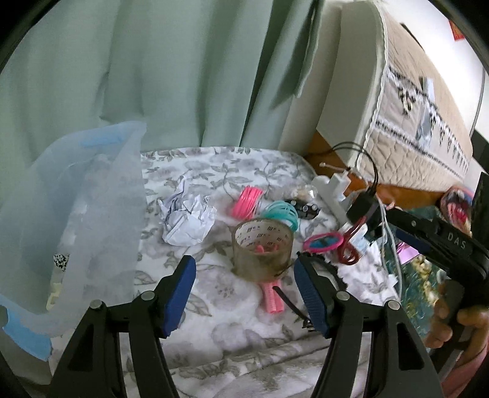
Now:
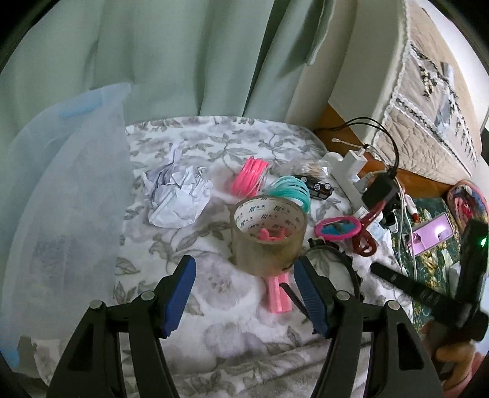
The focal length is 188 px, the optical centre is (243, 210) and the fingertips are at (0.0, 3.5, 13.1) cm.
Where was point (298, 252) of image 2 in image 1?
[288, 262]
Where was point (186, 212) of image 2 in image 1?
[196, 233]
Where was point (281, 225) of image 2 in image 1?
[274, 242]
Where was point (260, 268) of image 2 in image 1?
[257, 277]
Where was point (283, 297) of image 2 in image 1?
[276, 299]
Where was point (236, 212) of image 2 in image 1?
[236, 232]
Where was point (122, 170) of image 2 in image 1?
[139, 197]
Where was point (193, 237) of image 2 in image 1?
[201, 253]
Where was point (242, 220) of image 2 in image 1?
[242, 239]
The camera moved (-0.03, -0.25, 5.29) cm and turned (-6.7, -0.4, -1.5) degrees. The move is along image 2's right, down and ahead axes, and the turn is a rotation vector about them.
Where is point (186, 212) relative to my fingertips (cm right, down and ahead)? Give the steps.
Match in image 1: (196, 233)
Lens distortion: small
Without the rotation = (196, 233) rotated by (6.7, 0.4, 1.5) degrees = (197, 210)
Shift in x = 197 - 186 = 11 px
Pixels from centre = 197 - 243 = -46 px
Depth = (focal length * move right - pixels from centre * move ahead) / shift = (188 * (-0.03) - (-46) * 5.29) / 11 = (-5.64 - (-243.34)) / 11 = 237.7 / 11 = 21.6 cm
Right of the camera ≈ -6.7 cm
Down from the camera ≈ 0.3 cm
From the fingertips = (right, down, depth) - fingertips = (-6.7, 0.3, 21.6) - (0.0, 3.5, 13.1) = (-6.7, -3.2, 8.5) cm
If I closed now, would that point be between the fingertips? no
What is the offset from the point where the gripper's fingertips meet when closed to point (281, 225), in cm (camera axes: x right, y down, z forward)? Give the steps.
Match in image 1: (274, 242)
Lens distortion: small
Without the rotation = (274, 242) rotated by (6.7, 0.4, 1.5) degrees = (274, 221)
Shift in x = 274 - 281 = -7 px, too small to triangulate
Depth ≈ 24.2 cm
Right of the camera = (x - centre x) * depth / focal length = (281 - 243) * 24.2 / 188 = 4.9 cm
Down from the camera = (y - centre y) * depth / focal length = (225 - 210) * 24.2 / 188 = 1.9 cm
From the fingertips = (right, down, depth) - fingertips = (4.9, 1.9, 24.2) - (0.0, 3.5, 13.1) = (4.9, -1.6, 11.1) cm
If I closed now, would that point be between the fingertips? no
